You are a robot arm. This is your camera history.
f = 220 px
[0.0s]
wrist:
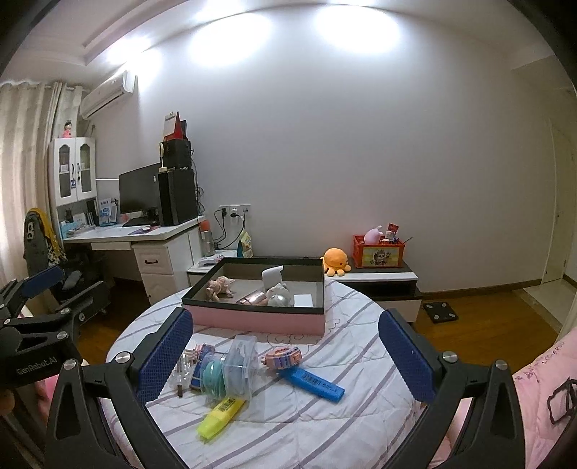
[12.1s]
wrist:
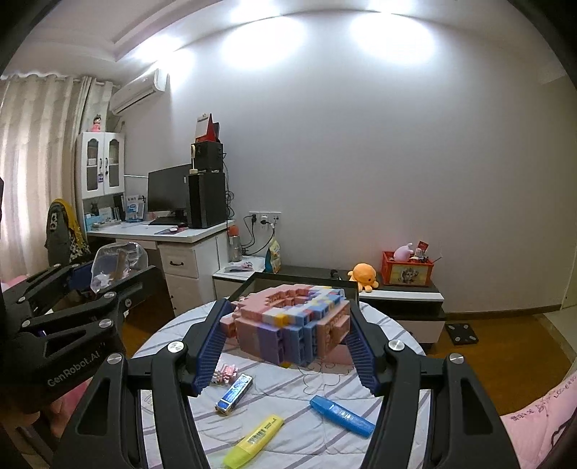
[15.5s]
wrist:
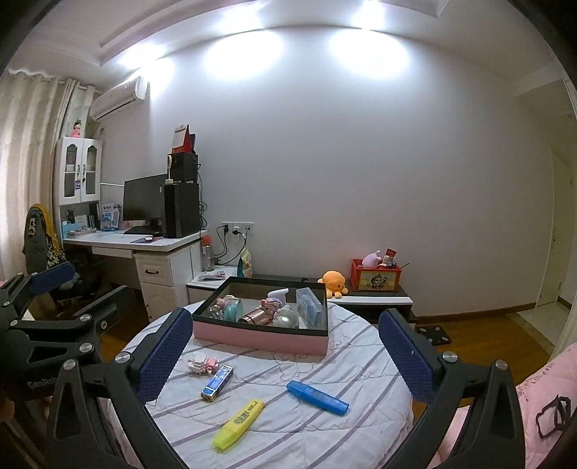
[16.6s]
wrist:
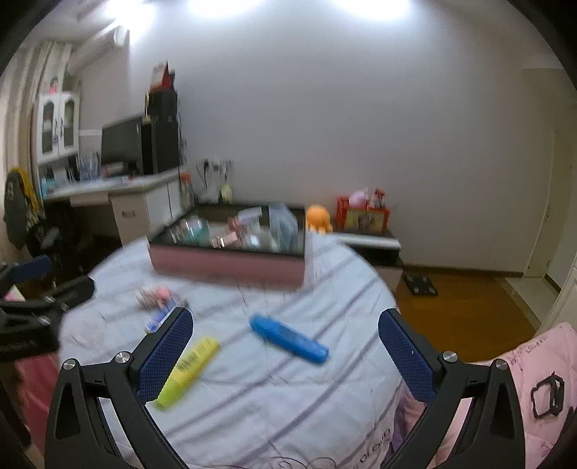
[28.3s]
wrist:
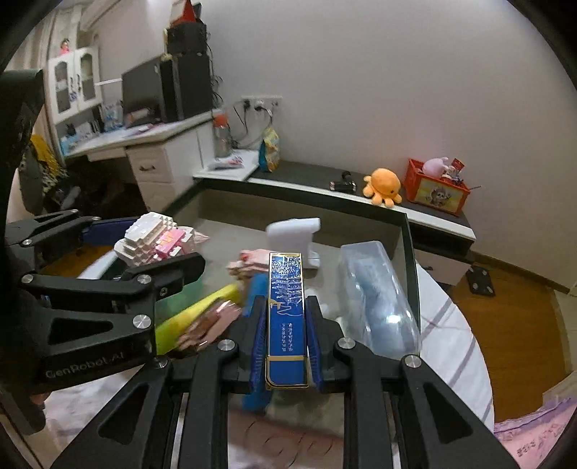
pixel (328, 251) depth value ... 26 cm
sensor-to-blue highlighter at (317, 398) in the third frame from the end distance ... 27 cm
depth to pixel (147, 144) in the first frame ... 152 cm
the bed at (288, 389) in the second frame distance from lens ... 29 cm
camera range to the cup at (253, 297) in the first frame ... 43 cm
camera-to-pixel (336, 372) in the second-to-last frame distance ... 21 cm
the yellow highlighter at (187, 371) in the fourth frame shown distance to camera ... 19 cm
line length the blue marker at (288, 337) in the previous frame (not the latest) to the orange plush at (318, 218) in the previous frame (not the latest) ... 107 cm
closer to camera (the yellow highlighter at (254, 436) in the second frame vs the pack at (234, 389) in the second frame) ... the yellow highlighter
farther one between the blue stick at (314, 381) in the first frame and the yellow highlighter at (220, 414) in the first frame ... the blue stick
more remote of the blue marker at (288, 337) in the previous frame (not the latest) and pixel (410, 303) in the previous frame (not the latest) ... pixel (410, 303) in the previous frame (not the latest)
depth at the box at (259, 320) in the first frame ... 38 cm
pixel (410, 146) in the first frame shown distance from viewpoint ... 126 cm
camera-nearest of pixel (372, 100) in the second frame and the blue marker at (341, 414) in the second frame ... the blue marker at (341, 414) in the second frame
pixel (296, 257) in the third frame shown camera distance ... 161 cm
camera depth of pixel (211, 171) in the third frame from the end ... 156 cm
